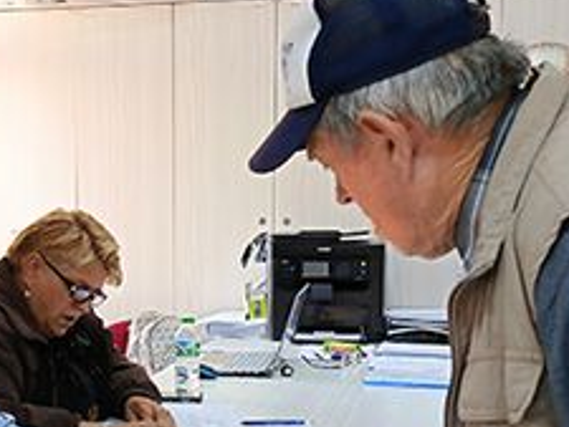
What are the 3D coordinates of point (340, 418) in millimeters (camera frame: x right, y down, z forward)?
(124, 460, 2613)

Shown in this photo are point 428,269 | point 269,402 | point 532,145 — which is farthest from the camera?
point 428,269

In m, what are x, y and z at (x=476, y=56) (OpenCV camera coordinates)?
(0.16, -0.13, 1.01)

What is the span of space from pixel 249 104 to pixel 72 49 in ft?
2.53

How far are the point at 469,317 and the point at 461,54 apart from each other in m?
0.22

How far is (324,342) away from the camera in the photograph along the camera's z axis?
12.3 feet

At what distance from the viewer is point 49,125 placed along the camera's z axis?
482cm

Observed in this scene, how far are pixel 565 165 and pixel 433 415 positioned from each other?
1.79 metres

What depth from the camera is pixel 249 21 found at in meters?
4.67

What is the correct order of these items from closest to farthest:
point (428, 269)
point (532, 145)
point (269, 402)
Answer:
point (532, 145) → point (269, 402) → point (428, 269)

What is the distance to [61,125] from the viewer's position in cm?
482

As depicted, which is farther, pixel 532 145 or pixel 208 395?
pixel 208 395

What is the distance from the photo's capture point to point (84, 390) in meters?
2.77

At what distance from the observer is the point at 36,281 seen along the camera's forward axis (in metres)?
2.60

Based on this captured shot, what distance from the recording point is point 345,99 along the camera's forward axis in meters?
1.00

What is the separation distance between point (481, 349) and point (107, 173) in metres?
3.96

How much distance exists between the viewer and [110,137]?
4.79 meters

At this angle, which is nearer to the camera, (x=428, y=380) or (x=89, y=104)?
(x=428, y=380)

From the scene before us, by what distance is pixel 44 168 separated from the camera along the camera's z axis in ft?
15.9

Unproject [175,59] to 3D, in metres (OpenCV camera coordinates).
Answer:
(-0.44, -0.62, 4.73)

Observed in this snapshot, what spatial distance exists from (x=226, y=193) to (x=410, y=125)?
12.4 feet

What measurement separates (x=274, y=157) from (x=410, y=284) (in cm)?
350

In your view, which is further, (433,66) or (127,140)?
(127,140)
